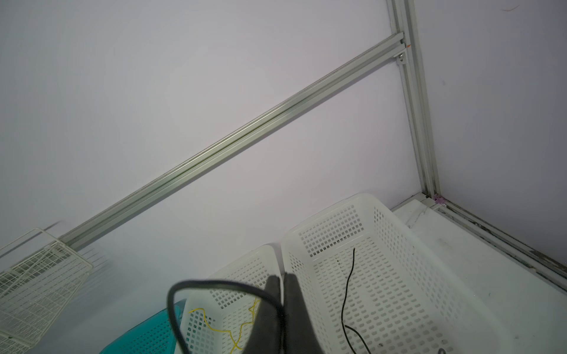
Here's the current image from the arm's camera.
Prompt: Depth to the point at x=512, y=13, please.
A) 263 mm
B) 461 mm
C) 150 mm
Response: A)

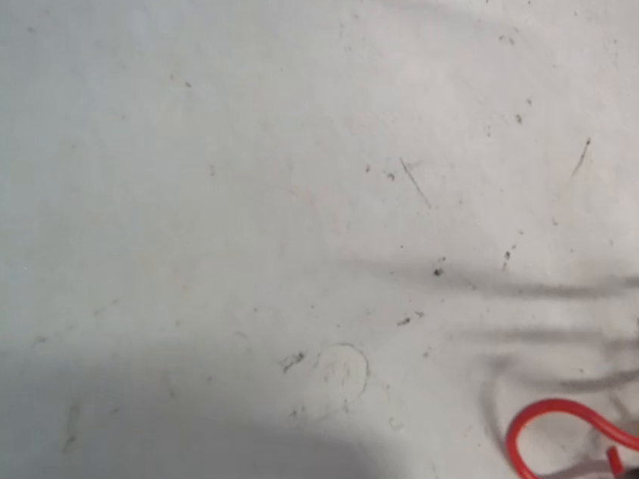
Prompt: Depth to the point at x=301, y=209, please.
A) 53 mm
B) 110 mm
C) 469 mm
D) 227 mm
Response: B)

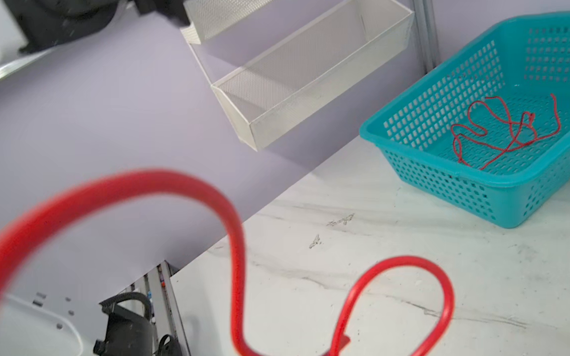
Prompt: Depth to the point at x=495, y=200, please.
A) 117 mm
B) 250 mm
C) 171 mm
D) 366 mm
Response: D)

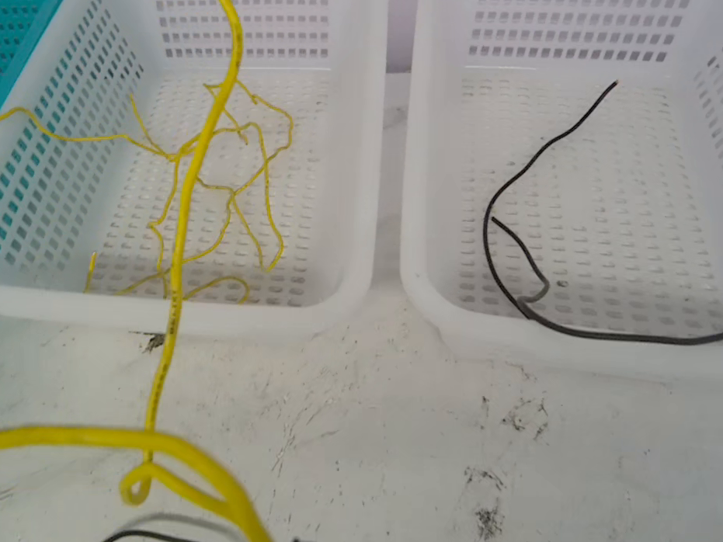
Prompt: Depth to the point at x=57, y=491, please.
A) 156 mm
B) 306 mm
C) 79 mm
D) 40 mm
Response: B)

